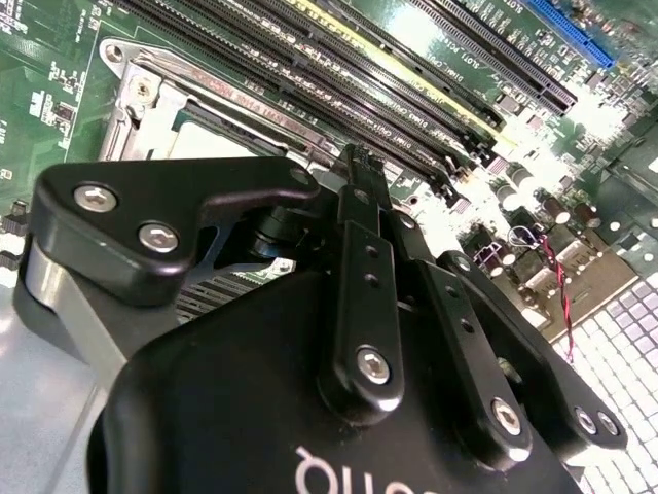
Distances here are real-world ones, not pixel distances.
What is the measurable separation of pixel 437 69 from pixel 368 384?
0.403 feet

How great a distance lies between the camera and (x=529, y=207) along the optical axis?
0.186m

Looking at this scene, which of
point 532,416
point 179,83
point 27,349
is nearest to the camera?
point 532,416

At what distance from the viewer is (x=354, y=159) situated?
0.153 metres

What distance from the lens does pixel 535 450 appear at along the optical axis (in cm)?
8.0

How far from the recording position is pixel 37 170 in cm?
16.3

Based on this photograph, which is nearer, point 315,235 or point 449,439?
point 449,439

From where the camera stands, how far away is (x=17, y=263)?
17.0 cm

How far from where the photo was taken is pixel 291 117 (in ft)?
0.507

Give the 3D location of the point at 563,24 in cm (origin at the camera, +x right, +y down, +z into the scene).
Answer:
(7.8, -7.2, 13.2)

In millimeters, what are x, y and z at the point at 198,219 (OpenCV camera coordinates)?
(-27, -5, 85)

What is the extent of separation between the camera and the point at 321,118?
0.508 ft

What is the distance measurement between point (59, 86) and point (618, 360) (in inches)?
9.32

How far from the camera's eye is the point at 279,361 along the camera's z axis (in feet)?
0.228

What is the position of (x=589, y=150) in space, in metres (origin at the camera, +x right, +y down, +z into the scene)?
(0.111, -0.040, 0.171)

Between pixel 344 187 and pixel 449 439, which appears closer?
pixel 449 439

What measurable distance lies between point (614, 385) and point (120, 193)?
18.5cm

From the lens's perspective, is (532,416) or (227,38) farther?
(227,38)

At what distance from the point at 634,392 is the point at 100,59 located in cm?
22.9

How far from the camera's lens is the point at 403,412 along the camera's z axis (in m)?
0.073

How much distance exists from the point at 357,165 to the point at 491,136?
5.4 cm

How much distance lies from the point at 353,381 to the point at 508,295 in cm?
15.8

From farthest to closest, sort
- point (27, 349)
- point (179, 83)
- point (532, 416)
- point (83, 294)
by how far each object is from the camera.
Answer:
1. point (27, 349)
2. point (179, 83)
3. point (532, 416)
4. point (83, 294)
